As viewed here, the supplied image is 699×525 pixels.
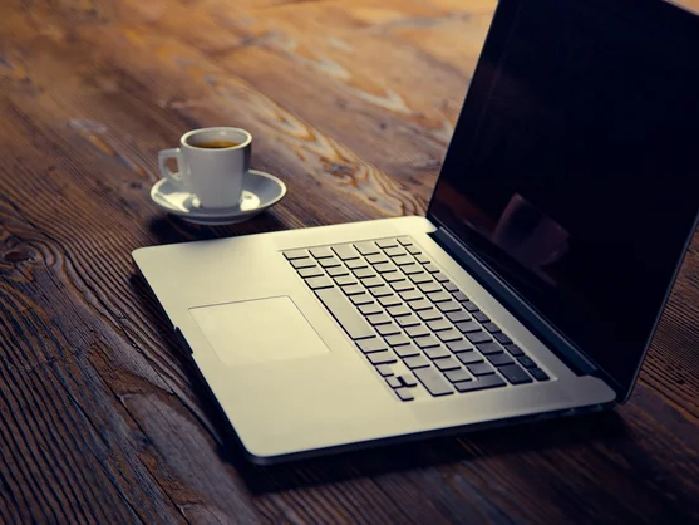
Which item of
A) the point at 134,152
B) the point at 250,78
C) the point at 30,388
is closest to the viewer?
the point at 30,388

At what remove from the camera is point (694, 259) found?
1.05m

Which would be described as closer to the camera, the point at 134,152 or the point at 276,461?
the point at 276,461

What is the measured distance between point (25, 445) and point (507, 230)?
1.56 ft

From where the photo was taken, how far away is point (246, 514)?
0.67m

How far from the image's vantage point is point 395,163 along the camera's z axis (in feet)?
4.27

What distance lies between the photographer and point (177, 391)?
31.6 inches

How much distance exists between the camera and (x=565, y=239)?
88 centimetres

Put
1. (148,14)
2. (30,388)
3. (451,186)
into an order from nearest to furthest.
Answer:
(30,388), (451,186), (148,14)

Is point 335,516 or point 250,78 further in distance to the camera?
point 250,78

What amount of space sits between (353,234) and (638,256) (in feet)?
1.16

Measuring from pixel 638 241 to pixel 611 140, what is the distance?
0.32 ft

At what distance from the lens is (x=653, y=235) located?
772mm

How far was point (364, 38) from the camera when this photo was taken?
5.89ft

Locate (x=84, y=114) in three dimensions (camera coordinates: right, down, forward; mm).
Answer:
(-367, -204, 1402)

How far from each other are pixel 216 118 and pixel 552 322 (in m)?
0.69

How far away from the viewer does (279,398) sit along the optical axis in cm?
75

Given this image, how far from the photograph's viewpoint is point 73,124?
137 cm

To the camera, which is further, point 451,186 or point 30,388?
point 451,186

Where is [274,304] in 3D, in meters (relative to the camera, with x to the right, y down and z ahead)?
(-0.07, 0.04, 0.90)

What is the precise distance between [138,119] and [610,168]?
767 millimetres

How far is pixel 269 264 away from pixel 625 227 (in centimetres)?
35

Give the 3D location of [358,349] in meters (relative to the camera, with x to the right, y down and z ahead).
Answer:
(0.01, 0.07, 0.83)
